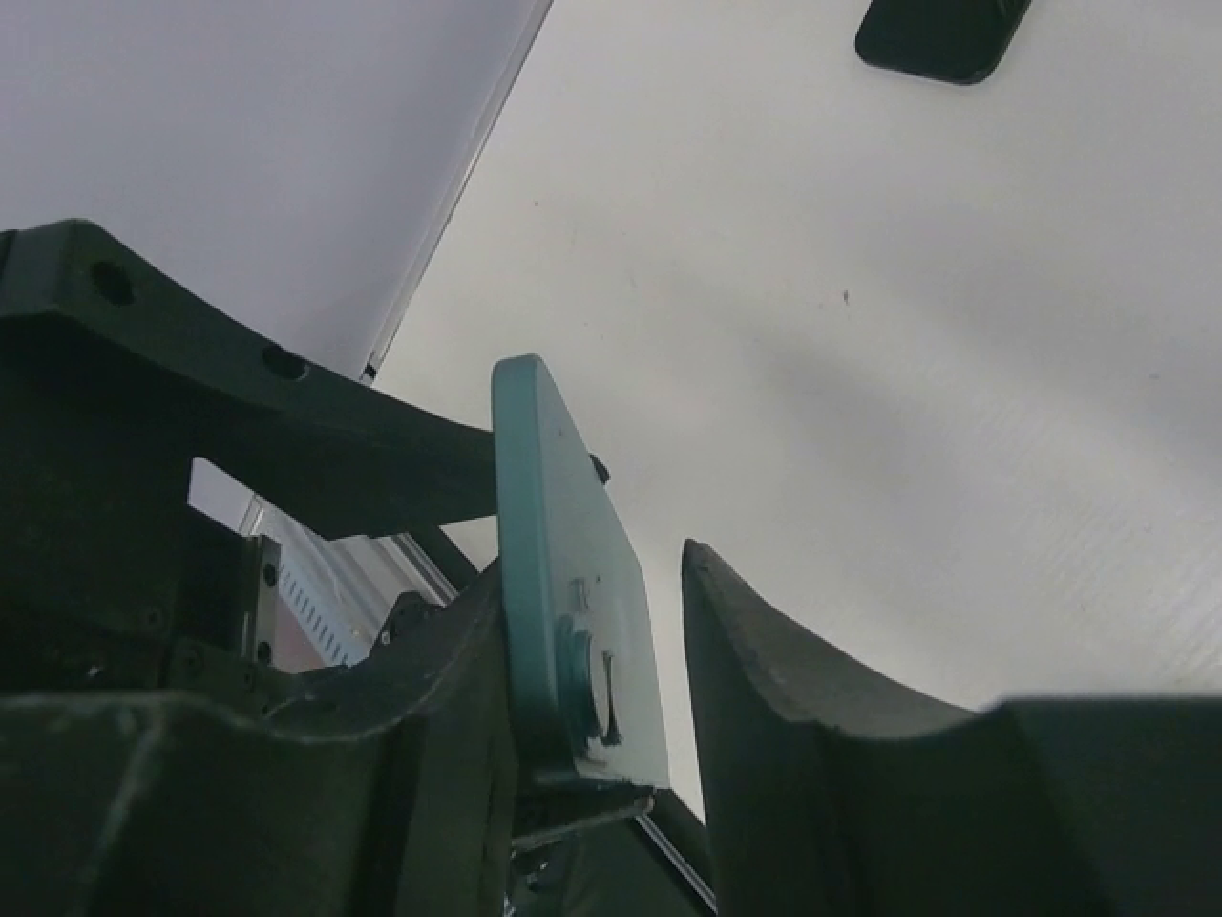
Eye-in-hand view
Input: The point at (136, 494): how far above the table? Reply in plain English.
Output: Relative to the table, the height of the point at (136, 494) is 306 millimetres.
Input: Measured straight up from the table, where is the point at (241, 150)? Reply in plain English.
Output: Relative to the table, the height of the point at (241, 150) is 117 millimetres.
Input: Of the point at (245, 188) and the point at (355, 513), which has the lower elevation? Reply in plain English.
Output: Of the point at (245, 188) and the point at (355, 513), the point at (245, 188) is lower.
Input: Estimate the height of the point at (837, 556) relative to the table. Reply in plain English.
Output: Measured up from the table, the point at (837, 556) is at 0 millimetres.
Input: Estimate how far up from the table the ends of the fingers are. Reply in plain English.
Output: The fingertips are 245 millimetres off the table.
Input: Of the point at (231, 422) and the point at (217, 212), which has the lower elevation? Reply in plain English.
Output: Of the point at (231, 422) and the point at (217, 212), the point at (217, 212) is lower.
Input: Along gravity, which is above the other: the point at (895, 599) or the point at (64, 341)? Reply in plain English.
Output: Of the point at (895, 599) and the point at (64, 341), the point at (64, 341) is higher.
